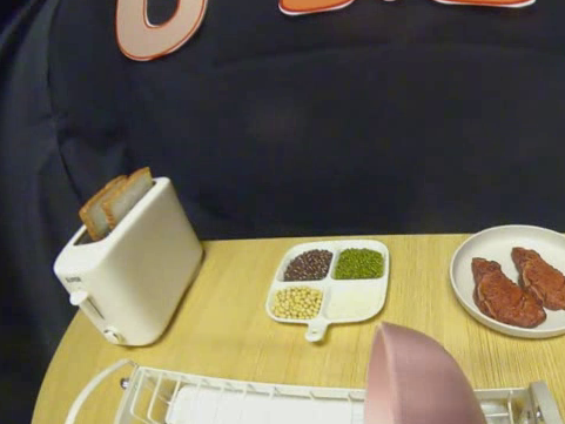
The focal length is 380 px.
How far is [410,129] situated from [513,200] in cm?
20.7

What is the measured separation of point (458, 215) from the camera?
22.26 inches

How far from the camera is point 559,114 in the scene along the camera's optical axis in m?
0.418

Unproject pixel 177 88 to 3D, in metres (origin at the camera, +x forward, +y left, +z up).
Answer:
(0.631, 0.209, 0.242)

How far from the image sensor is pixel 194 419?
34.8 cm

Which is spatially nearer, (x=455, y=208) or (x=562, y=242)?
(x=562, y=242)

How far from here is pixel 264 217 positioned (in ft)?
2.349

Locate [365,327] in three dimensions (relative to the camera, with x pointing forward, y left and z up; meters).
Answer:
(0.400, -0.087, -0.145)

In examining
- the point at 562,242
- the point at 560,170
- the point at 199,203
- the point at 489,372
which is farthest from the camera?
the point at 199,203

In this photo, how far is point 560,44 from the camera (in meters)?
0.368

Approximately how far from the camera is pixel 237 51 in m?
0.555

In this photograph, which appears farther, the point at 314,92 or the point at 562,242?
the point at 314,92

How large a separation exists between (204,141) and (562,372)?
0.656m

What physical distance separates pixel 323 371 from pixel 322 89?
0.424 meters

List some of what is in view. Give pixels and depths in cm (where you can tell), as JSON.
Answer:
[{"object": "toaster", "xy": [130, 262]}, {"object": "divided tray", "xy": [328, 282], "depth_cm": 46.9}]

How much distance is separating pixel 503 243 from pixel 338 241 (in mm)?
229

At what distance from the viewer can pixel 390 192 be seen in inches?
23.27

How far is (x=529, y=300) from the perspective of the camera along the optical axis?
1.126 feet
